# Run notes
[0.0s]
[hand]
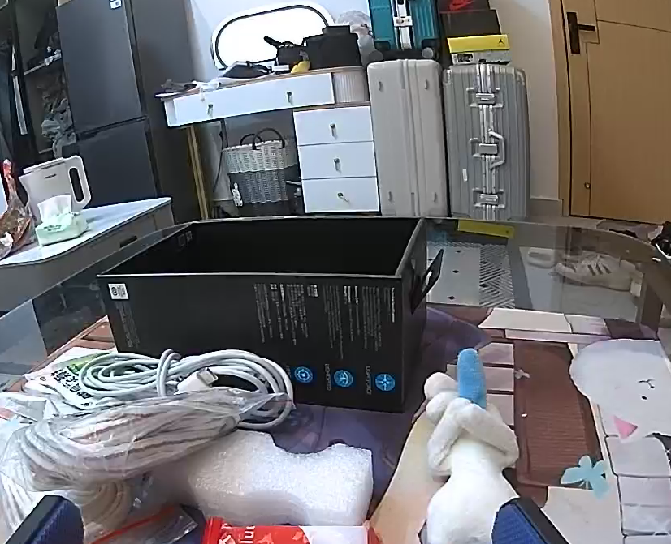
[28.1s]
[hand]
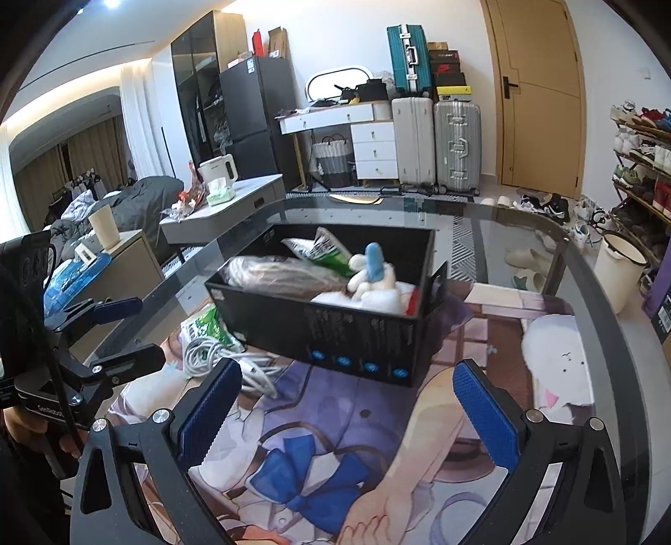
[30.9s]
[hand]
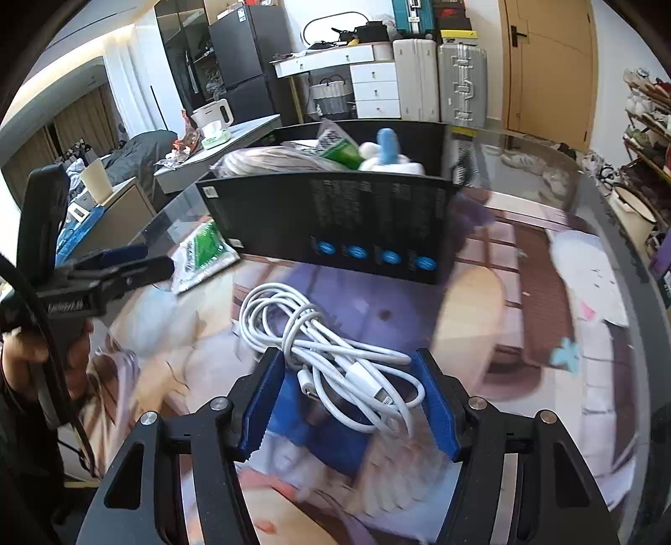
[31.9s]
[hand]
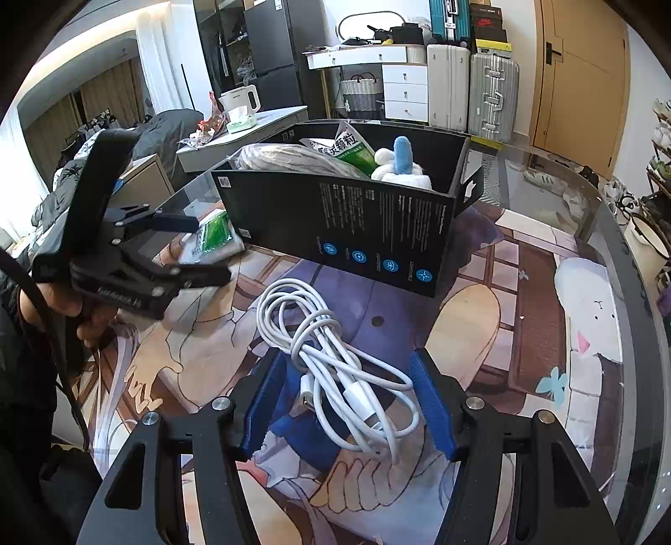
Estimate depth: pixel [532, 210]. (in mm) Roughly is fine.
Around 232 millimeters

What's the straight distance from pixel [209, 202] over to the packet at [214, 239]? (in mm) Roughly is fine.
Around 134 millimeters

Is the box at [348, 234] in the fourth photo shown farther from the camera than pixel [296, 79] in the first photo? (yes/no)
No

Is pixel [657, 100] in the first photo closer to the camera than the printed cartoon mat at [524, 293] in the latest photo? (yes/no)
No

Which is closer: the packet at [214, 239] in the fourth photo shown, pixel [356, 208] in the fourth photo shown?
Pixel [356, 208] in the fourth photo shown

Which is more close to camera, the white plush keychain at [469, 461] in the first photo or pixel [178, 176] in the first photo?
The white plush keychain at [469, 461] in the first photo

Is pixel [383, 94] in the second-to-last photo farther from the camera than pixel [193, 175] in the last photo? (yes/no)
Yes

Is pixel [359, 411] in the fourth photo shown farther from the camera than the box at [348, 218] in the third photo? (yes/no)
No

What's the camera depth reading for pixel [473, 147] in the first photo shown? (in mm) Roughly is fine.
Around 1976 millimeters

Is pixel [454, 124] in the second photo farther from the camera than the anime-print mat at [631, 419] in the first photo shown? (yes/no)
Yes

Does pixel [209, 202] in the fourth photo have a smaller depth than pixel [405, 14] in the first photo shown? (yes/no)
Yes

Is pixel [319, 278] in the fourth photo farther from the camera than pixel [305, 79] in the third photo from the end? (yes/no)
No

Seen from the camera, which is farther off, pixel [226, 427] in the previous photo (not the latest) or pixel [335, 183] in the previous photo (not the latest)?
Pixel [335, 183] in the previous photo (not the latest)

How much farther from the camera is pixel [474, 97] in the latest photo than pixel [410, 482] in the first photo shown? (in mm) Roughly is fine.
1054 millimeters

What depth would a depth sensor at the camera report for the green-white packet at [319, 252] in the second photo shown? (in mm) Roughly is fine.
Around 235 millimeters

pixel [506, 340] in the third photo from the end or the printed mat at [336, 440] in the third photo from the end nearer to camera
The printed mat at [336, 440] in the third photo from the end

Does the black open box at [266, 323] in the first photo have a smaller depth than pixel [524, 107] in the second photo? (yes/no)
Yes

